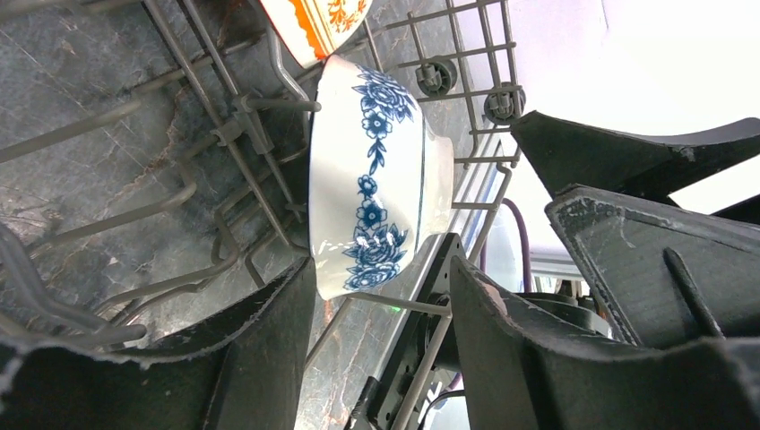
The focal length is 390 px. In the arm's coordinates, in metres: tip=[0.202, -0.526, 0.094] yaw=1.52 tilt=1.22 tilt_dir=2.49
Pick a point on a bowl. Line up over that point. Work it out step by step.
Bowl: pixel (381, 160)
Where the gripper would land: (362, 263)
Gap right in the picture ≈ -0.003 m
Gap up in the picture ≈ 0.039 m
Picture right, in the arm's axes = (cos(yaw), sin(yaw)) = (cos(1.52), sin(1.52)) = (0.051, 0.999)
Picture up, in the arm's axes = (-sin(yaw), cos(yaw)) = (-0.999, 0.051)
Move = gap right · picture right + gap up · picture up = -0.003 · (0.051, 0.999) + 0.039 · (-0.999, 0.051) = (-0.039, -0.001) m
Goal = tip + move = (0.202, -0.526) + (-0.039, -0.001) = (0.163, -0.527) m
Length of the move = √((-0.039)² + (-0.001)²) = 0.039 m
Lined up to begin with (within 0.02 m)? 0.039 ≥ 0.02, so no
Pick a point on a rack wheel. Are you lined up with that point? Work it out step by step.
Rack wheel: pixel (436, 73)
Where the gripper would land: (362, 263)
Gap right in the picture ≈ 0.158 m
Gap up in the picture ≈ 0.133 m
Picture right, in the arm's axes = (cos(yaw), sin(yaw)) = (cos(1.52), sin(1.52)) = (0.051, 0.999)
Picture up, in the arm's axes = (-sin(yaw), cos(yaw)) = (-0.999, 0.051)
Move = gap right · picture right + gap up · picture up = 0.158 · (0.051, 0.999) + 0.133 · (-0.999, 0.051) = (-0.125, 0.165) m
Goal = tip + move = (0.202, -0.526) + (-0.125, 0.165) = (0.077, -0.361) m
Length of the move = √((-0.125)² + 0.165²) = 0.207 m
Lined up (within 0.02 m)? 0.207 ≥ 0.02, so no
